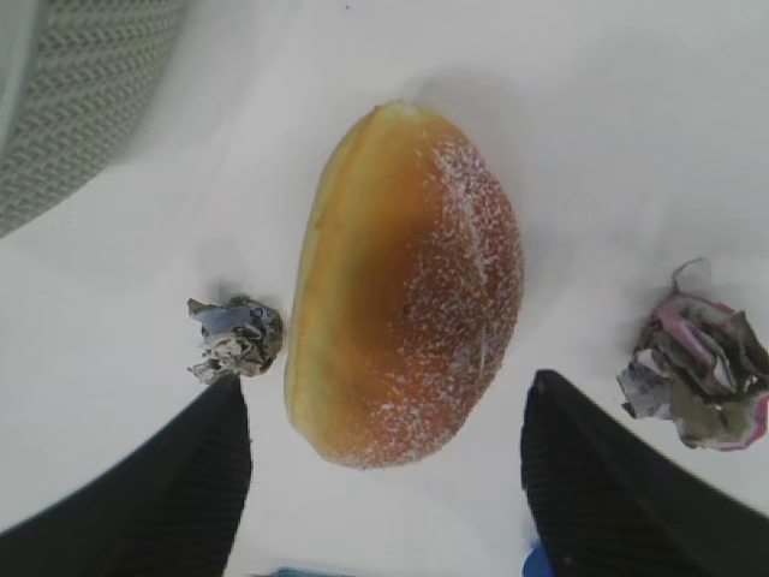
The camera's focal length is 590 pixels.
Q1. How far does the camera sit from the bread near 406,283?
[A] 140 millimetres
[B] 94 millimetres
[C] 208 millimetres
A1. A

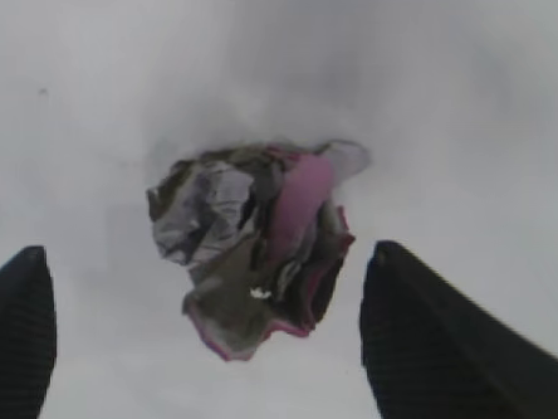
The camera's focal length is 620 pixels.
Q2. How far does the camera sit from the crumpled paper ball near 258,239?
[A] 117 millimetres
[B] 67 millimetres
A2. A

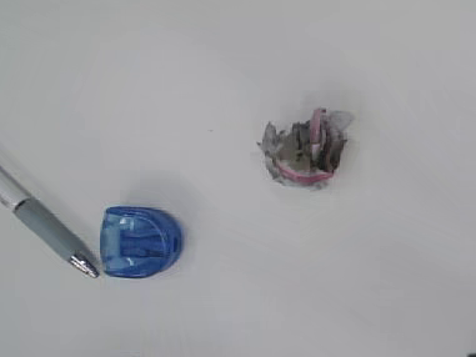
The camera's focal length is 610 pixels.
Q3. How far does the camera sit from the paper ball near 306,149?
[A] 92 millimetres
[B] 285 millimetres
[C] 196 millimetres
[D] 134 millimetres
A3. B

